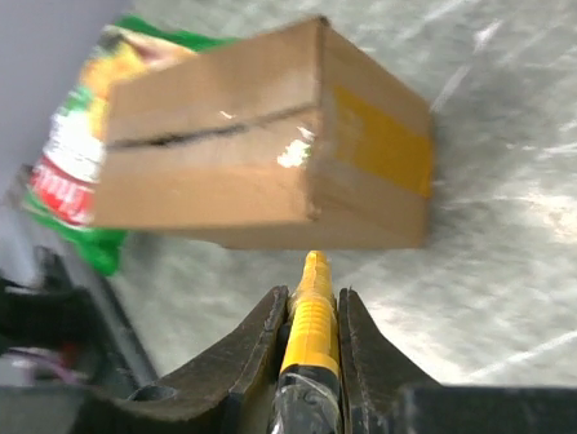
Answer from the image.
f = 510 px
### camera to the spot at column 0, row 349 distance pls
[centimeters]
55.8

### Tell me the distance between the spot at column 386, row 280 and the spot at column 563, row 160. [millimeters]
145

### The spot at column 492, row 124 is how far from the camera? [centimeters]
34.5

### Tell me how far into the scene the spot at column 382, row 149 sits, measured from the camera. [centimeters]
31.0

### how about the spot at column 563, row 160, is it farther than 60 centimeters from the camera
No

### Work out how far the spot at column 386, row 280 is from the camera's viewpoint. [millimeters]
371

